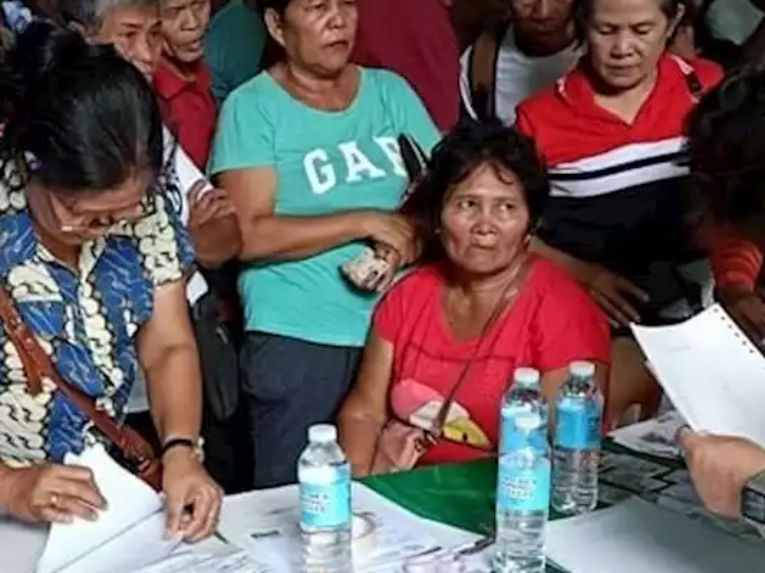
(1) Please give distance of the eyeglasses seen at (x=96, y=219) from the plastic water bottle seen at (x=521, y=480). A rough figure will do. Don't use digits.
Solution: fifty-eight centimetres
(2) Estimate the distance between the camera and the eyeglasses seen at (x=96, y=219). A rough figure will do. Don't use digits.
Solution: one hundred ninety-nine centimetres
